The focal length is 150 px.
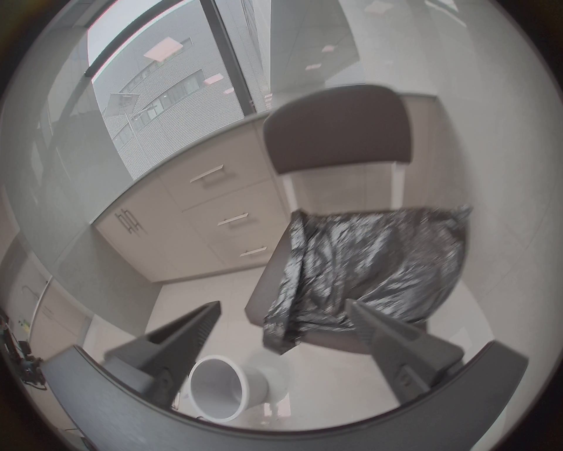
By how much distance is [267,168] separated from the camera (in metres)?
0.540

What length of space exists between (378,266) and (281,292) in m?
0.177

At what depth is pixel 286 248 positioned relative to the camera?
1.396ft

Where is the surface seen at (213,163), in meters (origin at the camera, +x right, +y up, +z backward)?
(-0.253, 0.230, -0.509)

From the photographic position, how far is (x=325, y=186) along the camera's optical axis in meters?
0.601

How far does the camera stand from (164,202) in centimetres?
58.2

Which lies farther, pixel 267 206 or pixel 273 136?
pixel 267 206

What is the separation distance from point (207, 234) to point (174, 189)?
0.268 metres

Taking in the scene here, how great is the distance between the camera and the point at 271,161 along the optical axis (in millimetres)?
431

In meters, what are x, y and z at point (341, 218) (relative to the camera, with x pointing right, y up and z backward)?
(0.136, 0.016, -0.333)

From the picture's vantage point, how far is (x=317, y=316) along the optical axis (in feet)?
0.770

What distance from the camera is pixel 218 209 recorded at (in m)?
0.631

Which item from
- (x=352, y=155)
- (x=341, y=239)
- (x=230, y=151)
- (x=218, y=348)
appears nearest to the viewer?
(x=341, y=239)

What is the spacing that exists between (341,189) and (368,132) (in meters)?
0.333

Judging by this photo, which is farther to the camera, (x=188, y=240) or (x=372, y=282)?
(x=188, y=240)

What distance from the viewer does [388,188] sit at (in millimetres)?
617

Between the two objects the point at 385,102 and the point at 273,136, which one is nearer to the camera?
the point at 385,102

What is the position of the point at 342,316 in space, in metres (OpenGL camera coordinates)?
(0.100, -0.150, -0.218)

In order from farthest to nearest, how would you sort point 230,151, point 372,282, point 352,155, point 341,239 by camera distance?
point 230,151 → point 352,155 → point 341,239 → point 372,282

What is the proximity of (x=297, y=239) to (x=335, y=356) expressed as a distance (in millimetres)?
547

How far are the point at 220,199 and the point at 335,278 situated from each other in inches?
21.16

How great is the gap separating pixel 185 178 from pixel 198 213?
17.0 centimetres

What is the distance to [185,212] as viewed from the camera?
62.4cm
